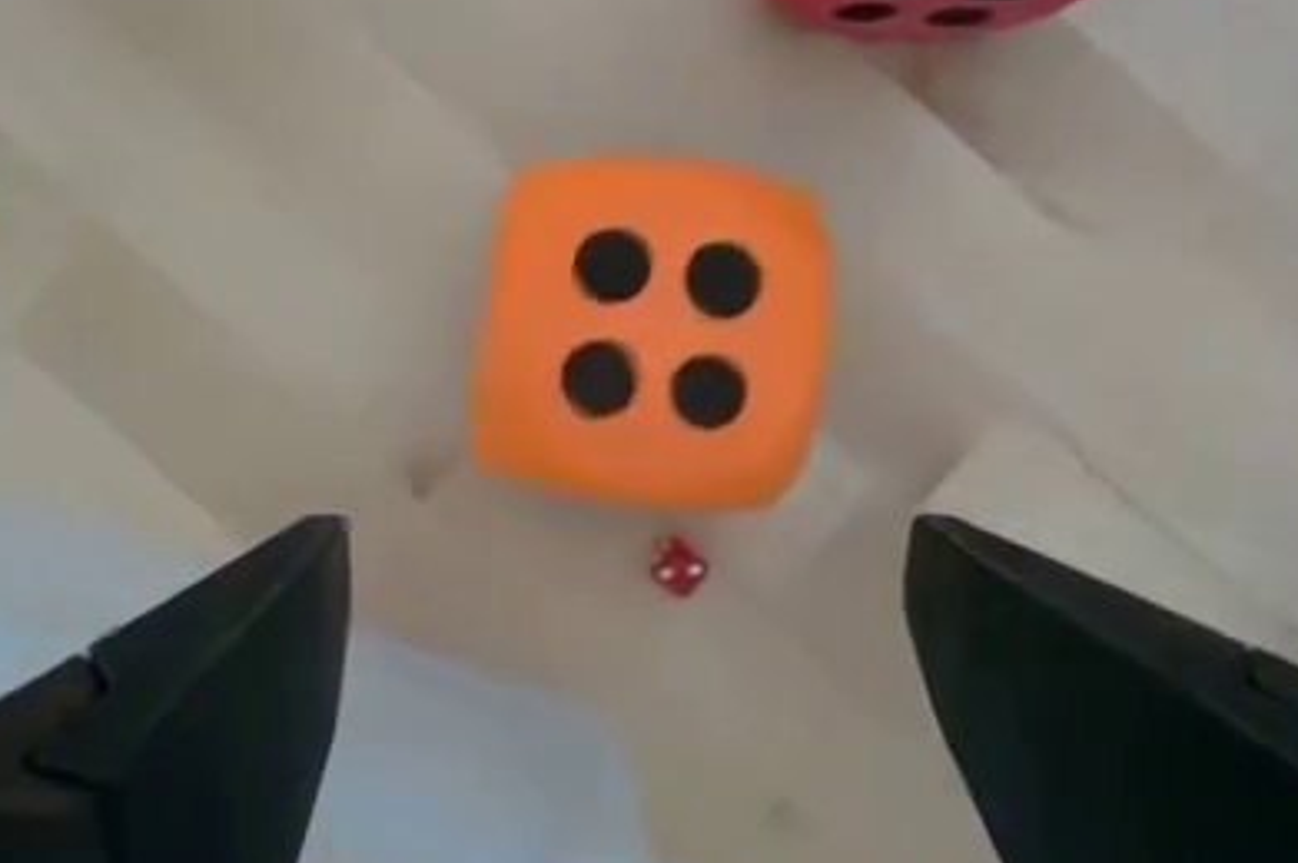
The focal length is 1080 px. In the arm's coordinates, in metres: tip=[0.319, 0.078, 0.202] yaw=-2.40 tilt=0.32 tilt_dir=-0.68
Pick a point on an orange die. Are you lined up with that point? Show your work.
Orange die: at (658, 313)
Where the gripper would land: (618, 433)
Offset right in the picture ≈ 0.009 m
Offset up in the picture ≈ 0.027 m
Picture right, in the arm's axes = (cos(yaw), sin(yaw)) = (cos(-2.40), sin(-2.40)) = (-0.737, -0.675)
Picture up, in the arm's axes = (-sin(yaw), cos(yaw)) = (0.675, -0.737)
Move = offset right * picture right + offset up * picture up = 0.009 * (-0.737, -0.675) + 0.027 * (0.675, -0.737) = (0.012, -0.026) m
Goal = tip + move = (0.319, 0.078) + (0.012, -0.026) = (0.331, 0.052) m
Length of the move = sqrt(0.012^2 + (-0.026)^2) = 0.029 m
Lined up (within 0.02 m)? 0.029 >= 0.02, so no
